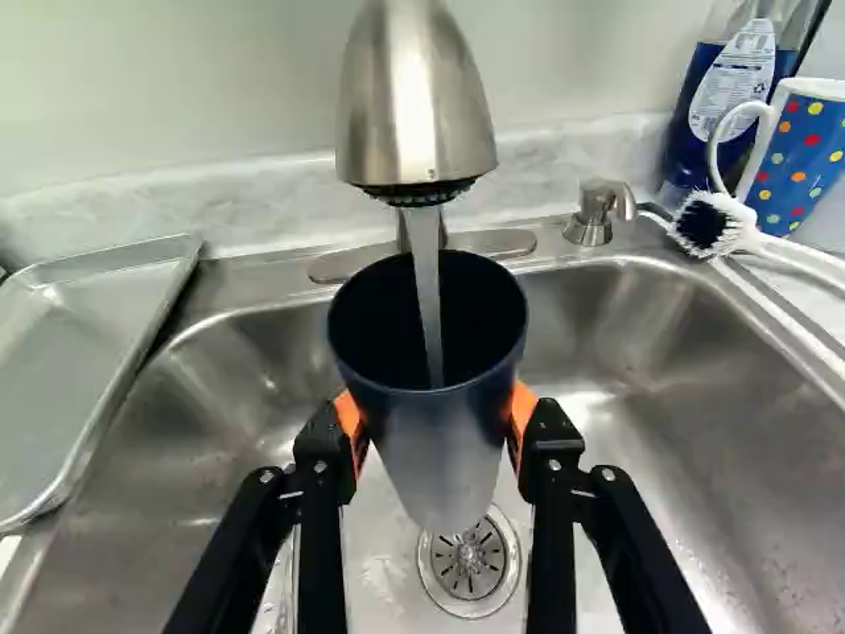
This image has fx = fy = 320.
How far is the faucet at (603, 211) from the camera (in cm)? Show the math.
Actual span: about 6.9 cm
Edges: (591, 246), (615, 181)
Span in the image = sqrt((615 - 591)^2 + (246 - 181)^2) = 69 px
Depth = focal length * actual span / span in the image = 320 * 6.9 / 69 = 32.0 cm
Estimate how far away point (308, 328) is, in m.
0.337
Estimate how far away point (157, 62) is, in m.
0.290
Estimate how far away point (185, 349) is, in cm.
29.7
